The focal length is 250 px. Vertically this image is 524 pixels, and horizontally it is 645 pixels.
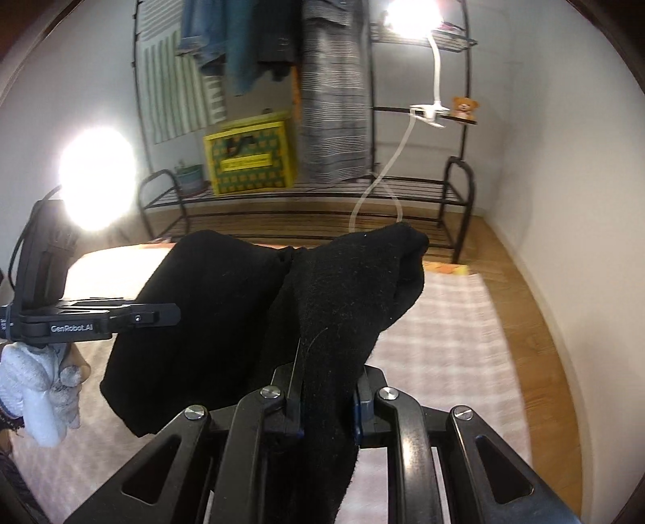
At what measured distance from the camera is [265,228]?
112.0cm

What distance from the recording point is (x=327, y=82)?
521mm

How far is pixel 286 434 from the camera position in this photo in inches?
2.46

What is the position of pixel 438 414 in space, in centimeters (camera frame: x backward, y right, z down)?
(-6.6, 3.7, 4.4)

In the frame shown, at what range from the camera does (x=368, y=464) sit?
0.678ft

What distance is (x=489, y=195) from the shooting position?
3.819ft

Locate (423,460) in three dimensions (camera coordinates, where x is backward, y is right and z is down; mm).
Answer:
(-45, 24, 45)

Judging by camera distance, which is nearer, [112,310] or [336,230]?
[112,310]

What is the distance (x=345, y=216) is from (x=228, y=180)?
1.855 ft

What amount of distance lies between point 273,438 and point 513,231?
1351 mm

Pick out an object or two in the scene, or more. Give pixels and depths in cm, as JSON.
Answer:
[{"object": "small teddy bear", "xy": [464, 107], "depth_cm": 59.6}, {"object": "black metal clothes rack", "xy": [307, 193], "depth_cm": 89.2}, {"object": "yellow-green box", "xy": [250, 155], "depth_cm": 81.1}, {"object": "white clip lamp", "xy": [427, 111], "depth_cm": 57.6}]

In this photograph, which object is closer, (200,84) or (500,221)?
(200,84)

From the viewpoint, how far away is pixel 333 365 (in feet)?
0.279

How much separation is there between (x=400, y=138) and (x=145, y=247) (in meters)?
1.192

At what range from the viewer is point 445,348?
0.313m

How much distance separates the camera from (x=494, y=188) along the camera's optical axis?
3.707 feet

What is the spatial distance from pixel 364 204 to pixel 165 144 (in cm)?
107.3
